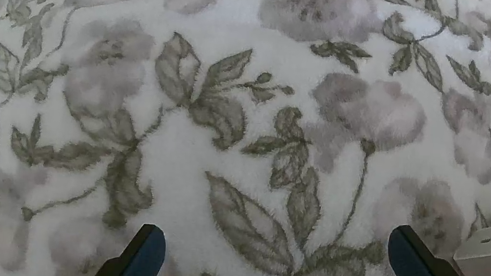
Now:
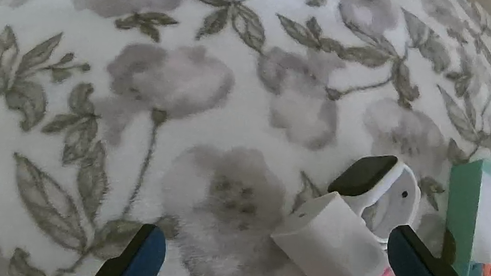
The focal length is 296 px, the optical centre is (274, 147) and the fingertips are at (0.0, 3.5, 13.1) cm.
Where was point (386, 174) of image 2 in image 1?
out of view
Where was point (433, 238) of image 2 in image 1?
out of view
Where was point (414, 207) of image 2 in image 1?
out of view
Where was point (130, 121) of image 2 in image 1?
[342, 149]
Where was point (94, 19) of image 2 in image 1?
[285, 41]
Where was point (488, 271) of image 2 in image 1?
out of view
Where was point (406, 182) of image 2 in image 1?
out of view
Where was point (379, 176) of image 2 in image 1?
out of view
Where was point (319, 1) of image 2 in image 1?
[478, 46]
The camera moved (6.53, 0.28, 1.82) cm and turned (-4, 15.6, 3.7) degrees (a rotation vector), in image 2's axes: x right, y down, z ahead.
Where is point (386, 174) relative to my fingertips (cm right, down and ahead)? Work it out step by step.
Same point in image 1: out of view, so can't triangulate
Depth: about 14.1 cm
Right of the camera: about 5.6 cm
Down from the camera: about 1.4 cm
Offset = (right, down, depth) - fingertips = (5.6, 1.4, 14.1) - (0.0, 3.5, 13.1) = (5.6, -2.1, 1.0) cm
Between the fingers? no
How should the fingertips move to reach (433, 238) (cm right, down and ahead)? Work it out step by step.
Same point in image 1: out of view, so can't triangulate
Depth: about 18.1 cm
Right of the camera: about 11.2 cm
Down from the camera: about 6.5 cm
Offset = (right, down, depth) - fingertips = (11.2, 6.5, 18.1) - (0.0, 3.5, 13.1) = (11.2, 3.0, 5.0) cm
Between the fingers? no
